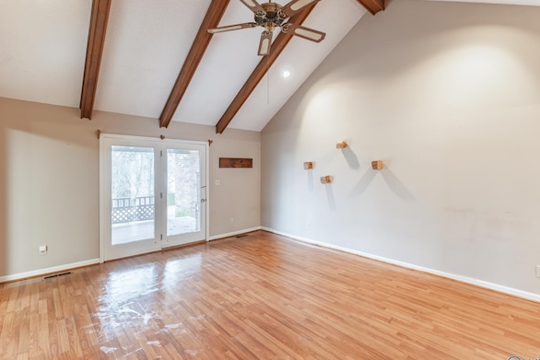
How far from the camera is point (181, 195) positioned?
5.18m

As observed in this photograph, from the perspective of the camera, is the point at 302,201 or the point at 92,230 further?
the point at 302,201

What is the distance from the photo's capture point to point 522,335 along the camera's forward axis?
93.4 inches

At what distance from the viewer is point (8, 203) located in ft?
11.6

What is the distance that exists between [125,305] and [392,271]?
365cm

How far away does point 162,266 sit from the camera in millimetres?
4145

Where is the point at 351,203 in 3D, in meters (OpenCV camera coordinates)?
(1.48, 0.44, 4.65)

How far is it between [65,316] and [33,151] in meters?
2.46

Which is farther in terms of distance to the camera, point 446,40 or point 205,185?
point 205,185

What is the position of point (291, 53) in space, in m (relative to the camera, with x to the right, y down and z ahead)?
(0.39, -2.30, 4.65)

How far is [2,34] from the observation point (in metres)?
2.93

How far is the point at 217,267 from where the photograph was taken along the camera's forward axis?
4.09 meters

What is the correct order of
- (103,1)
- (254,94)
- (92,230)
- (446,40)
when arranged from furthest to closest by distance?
(254,94) > (92,230) > (446,40) > (103,1)

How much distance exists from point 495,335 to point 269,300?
220 centimetres

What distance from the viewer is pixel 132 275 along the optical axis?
3.79 meters

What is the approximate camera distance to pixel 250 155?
6393 millimetres

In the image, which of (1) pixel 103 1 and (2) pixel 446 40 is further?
(2) pixel 446 40

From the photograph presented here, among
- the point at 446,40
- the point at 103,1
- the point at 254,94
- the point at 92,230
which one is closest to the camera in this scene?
the point at 103,1

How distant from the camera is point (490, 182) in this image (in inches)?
129

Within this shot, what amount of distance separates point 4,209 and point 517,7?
7036mm

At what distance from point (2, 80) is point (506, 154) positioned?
649 centimetres

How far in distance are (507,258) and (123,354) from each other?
432 cm

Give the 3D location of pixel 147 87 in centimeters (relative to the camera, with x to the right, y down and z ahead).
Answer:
(-201, -153, 419)
